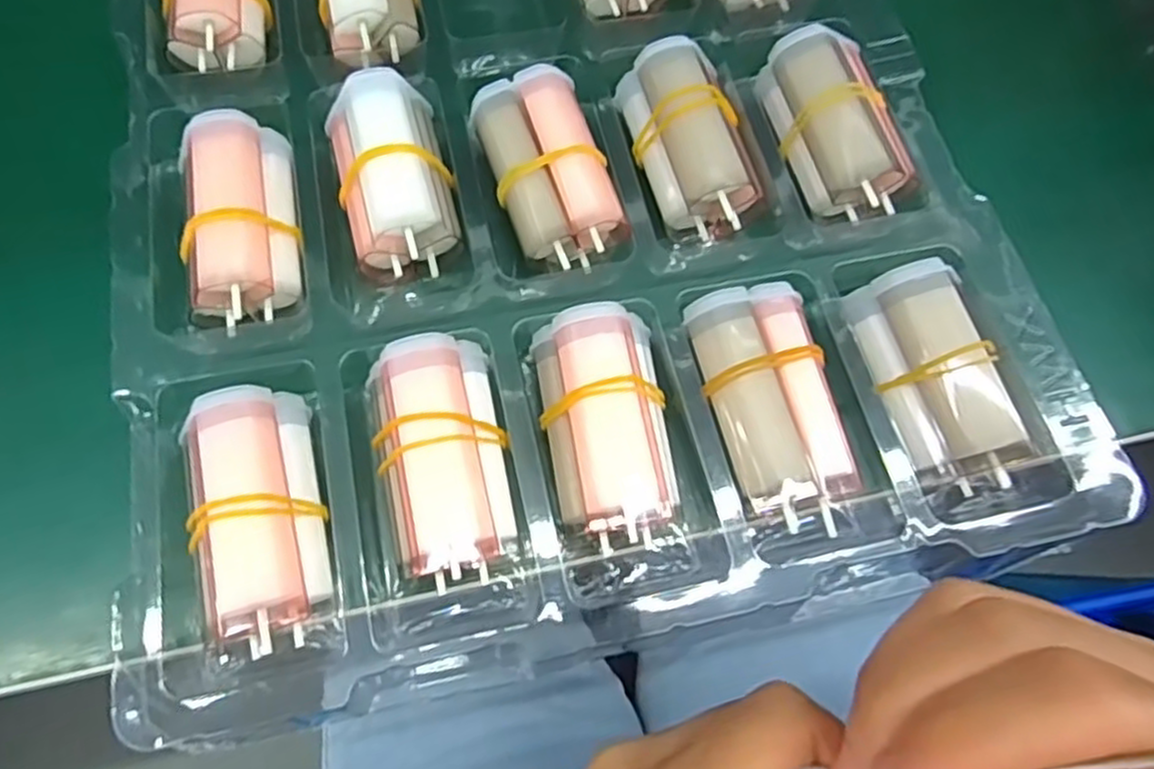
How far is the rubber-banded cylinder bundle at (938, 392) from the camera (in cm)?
22.3
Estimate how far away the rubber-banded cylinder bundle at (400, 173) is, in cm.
24.4
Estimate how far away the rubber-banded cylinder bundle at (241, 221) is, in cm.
23.4
